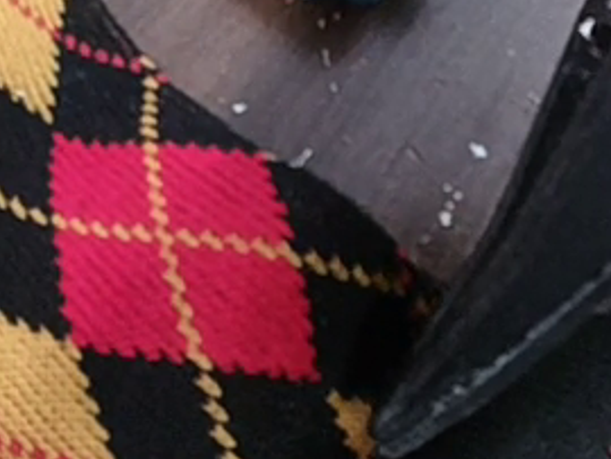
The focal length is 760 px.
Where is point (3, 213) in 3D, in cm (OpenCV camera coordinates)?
(-4.4, -0.2, 10.6)

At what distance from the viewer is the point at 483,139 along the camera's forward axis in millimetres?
148

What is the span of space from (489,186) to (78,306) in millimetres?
80

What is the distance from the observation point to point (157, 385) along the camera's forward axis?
98 millimetres

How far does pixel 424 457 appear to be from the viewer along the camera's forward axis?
94 mm

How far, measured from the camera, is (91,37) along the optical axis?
0.419 feet

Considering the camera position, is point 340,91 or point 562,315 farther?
point 340,91

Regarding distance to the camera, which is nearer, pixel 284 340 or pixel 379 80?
pixel 284 340

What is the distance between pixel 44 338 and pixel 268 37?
78 mm

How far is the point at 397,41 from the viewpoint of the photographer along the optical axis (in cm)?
15.6

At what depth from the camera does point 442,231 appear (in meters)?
0.135

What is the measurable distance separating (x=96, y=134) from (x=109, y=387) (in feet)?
0.134

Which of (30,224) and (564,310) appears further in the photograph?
(30,224)

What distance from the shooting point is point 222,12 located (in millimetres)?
149

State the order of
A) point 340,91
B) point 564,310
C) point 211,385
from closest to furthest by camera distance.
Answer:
point 564,310 → point 211,385 → point 340,91

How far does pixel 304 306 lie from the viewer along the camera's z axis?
106 mm

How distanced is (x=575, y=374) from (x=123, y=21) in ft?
0.343

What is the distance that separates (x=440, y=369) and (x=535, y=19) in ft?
0.372

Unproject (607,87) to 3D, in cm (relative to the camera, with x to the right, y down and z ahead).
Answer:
(2.9, -1.4, 6.9)

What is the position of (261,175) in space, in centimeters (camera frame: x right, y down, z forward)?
(-0.7, -0.8, 11.2)

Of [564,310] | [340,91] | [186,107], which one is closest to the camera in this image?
[564,310]

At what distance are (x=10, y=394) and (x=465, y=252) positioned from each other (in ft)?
0.264

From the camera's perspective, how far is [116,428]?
95 mm
